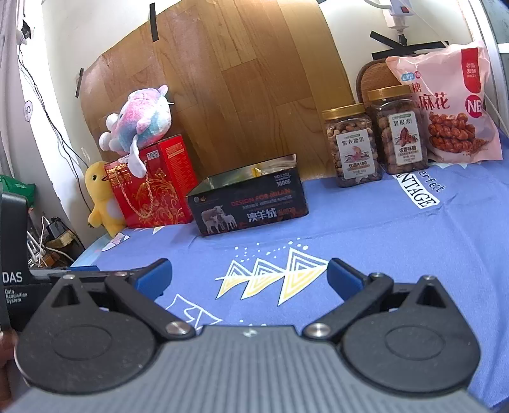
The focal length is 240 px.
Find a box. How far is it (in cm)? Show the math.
Position in the image: (258, 194)
Opposite edges: (191, 208), (301, 184)
Span in the image = √((301 − 191)² + (208 − 184)²) = 113 px
Actual span ≈ 20.0 cm
Depth = focal length × actual span ÷ span in the image = 240 × 20.0 ÷ 113 = 42.5 cm
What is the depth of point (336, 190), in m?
0.443
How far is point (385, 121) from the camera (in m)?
0.371
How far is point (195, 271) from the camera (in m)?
0.334
